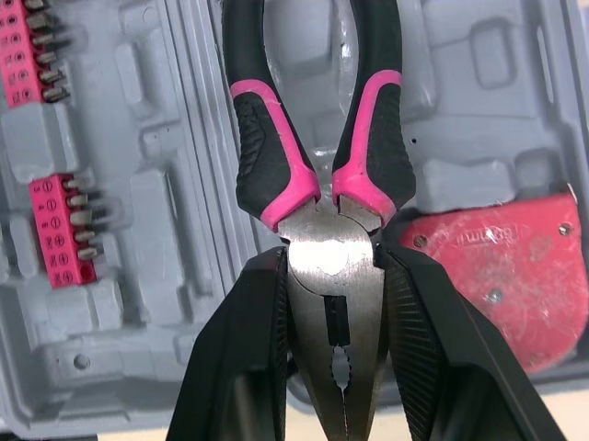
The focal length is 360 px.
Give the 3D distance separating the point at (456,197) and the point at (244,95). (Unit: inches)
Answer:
The distance is about 3.2 inches.
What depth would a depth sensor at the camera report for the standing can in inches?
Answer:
No standing can in view, so I can't say.
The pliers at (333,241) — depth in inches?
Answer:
That's 3.4 inches.
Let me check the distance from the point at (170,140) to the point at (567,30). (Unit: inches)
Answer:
That's roughly 5.9 inches.
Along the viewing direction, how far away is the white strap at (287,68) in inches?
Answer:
I can't spot any white strap.
